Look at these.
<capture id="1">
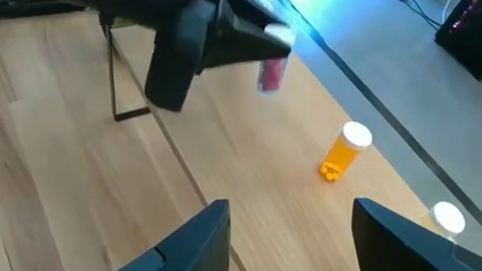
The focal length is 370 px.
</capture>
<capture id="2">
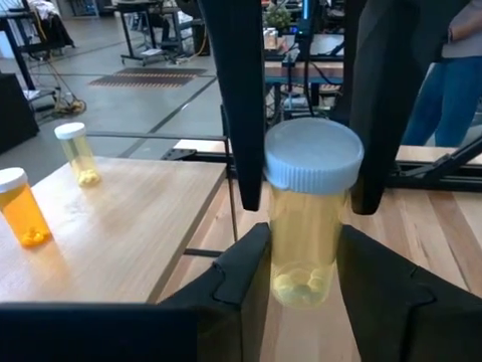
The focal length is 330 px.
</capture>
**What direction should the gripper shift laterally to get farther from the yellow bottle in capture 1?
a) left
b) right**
a)

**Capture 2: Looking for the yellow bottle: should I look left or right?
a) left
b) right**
a)

